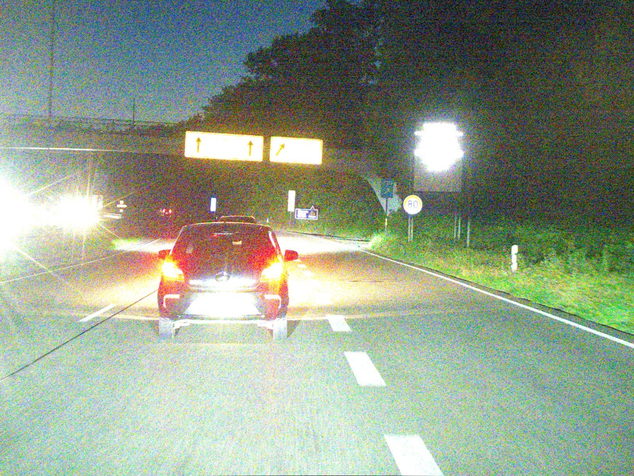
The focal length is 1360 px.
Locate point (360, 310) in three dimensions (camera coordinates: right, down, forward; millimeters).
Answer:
(743, 1234, 23367)

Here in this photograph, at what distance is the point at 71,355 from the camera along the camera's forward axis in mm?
15458

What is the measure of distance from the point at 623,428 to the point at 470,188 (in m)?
44.7

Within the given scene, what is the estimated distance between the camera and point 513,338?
1804 cm

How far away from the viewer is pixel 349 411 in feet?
36.3

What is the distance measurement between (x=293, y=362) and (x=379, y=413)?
13.3 ft

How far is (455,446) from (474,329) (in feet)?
33.2

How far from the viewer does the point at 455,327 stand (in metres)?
19.7

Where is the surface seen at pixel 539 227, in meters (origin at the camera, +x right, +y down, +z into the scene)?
(6.65, -0.33, 40.53)

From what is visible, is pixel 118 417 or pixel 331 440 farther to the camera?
pixel 118 417

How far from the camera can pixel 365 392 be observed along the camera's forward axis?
12.3 metres

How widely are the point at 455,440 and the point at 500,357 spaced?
6.00 m

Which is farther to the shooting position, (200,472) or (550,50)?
(550,50)

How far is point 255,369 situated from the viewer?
1417cm

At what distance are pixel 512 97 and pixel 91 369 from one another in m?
25.7

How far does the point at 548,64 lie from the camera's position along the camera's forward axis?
111 ft

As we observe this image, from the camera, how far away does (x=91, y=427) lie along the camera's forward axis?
10134 millimetres

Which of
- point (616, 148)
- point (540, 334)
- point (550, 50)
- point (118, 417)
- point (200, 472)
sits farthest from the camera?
point (550, 50)

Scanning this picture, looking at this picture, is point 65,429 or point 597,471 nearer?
point 597,471

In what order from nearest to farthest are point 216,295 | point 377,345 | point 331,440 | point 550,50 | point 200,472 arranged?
point 200,472 < point 331,440 < point 216,295 < point 377,345 < point 550,50

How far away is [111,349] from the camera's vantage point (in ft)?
53.0

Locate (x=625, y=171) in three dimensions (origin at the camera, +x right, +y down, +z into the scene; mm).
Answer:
(7318, -1563, 32149)

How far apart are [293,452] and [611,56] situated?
20.8 metres
